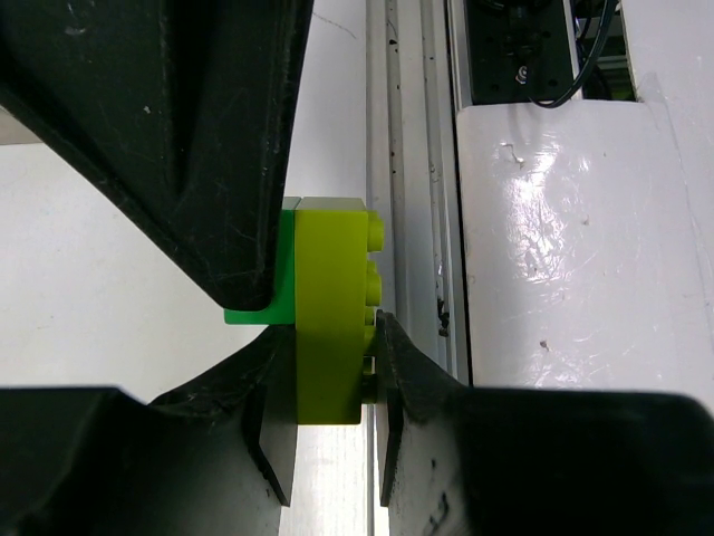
point x=167, y=404 z-depth (inches) = 2.7
Euclidean point x=167, y=404–point x=700, y=116 (inches) = 15.0
range to point x=476, y=280 (inches) = 11.5
point x=446, y=392 depth from viewpoint (inches) = 3.1
point x=136, y=304 z-depth (inches) = 12.5
point x=688, y=296 z-depth (inches) = 10.9
direct distance point x=688, y=296–point x=446, y=392 (inches) = 11.0
